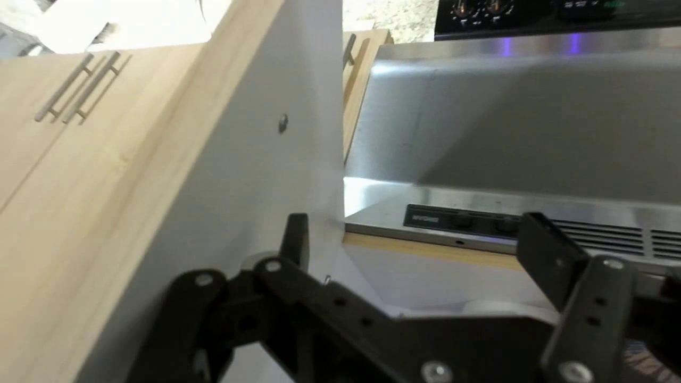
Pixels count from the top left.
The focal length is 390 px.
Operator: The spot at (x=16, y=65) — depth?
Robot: 113.7 centimeters
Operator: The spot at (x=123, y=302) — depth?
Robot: 9.2 centimeters
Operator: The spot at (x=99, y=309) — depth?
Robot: 9.0 centimeters
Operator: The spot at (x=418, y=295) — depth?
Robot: 50.9 centimeters
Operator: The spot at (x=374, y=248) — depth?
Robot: 46.1 centimeters
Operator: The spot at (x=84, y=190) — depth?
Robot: 70.4 centimeters
